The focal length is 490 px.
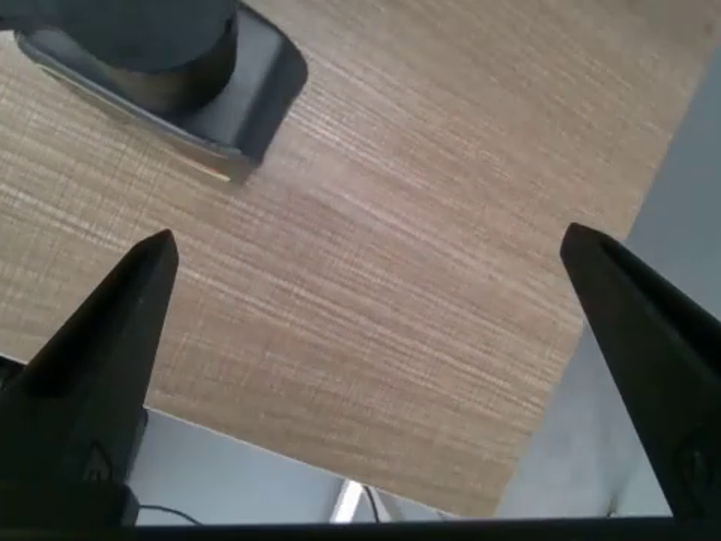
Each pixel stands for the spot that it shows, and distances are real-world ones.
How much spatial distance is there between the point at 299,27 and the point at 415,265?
128 millimetres

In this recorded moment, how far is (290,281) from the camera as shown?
0.24 metres

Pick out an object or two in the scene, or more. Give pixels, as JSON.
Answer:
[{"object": "black bottle", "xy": [135, 62]}]

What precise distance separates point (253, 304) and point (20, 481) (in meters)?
0.18

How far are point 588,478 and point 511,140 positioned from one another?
3.917 feet

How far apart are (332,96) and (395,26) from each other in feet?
0.15

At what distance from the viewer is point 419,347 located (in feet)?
0.87

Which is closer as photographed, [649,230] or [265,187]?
[265,187]

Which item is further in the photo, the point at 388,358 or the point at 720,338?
the point at 388,358

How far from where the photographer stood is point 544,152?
0.28 m

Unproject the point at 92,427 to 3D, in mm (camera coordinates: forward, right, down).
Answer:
(76, -43, 25)

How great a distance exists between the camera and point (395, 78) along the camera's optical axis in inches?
9.60

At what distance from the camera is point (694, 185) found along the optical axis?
1.22 metres

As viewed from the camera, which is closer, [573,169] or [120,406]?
[120,406]

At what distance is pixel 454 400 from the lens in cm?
27.3

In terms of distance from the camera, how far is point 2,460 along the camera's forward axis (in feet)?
0.21

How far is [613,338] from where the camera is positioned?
0.351 feet

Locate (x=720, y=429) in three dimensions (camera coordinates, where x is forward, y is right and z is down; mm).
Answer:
(77, 54, 24)
